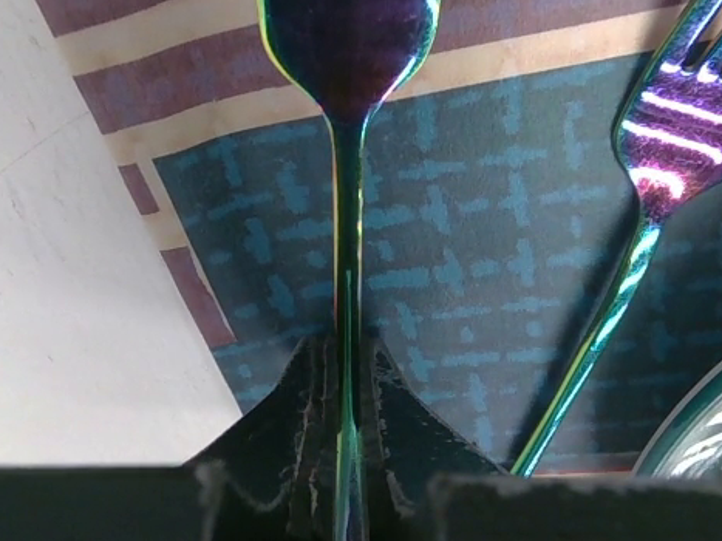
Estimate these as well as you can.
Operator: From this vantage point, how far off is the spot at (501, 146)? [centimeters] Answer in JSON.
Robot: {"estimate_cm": 11.8}
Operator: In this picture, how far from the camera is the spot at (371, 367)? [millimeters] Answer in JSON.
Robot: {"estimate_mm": 117}
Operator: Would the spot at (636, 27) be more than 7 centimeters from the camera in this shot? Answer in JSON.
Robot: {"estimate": true}
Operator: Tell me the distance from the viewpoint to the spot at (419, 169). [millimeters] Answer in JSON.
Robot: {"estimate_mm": 123}
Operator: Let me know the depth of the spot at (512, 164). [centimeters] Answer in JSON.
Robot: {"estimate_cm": 12.0}
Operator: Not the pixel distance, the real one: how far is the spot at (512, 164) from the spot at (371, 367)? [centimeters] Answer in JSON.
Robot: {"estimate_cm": 4.4}
